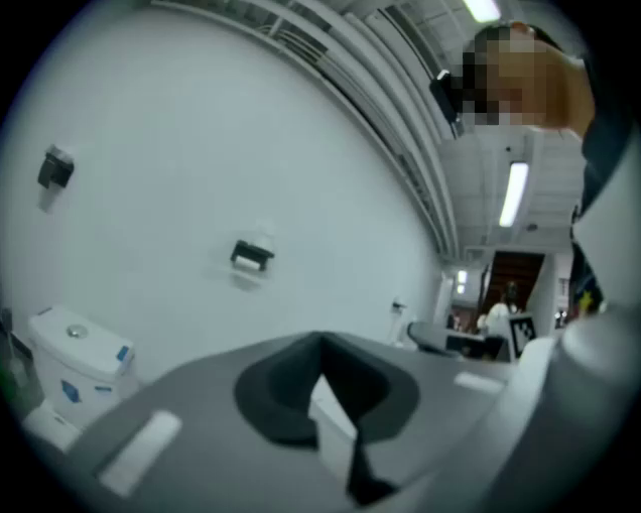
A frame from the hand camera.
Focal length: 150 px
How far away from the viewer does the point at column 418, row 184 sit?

About 182.5 centimeters.

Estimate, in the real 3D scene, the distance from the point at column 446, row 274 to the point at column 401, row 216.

Looks like 484.1 centimeters.

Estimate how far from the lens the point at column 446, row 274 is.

It's 470.4 centimeters away.

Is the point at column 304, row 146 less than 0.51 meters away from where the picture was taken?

No

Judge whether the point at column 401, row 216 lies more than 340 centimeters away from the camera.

No

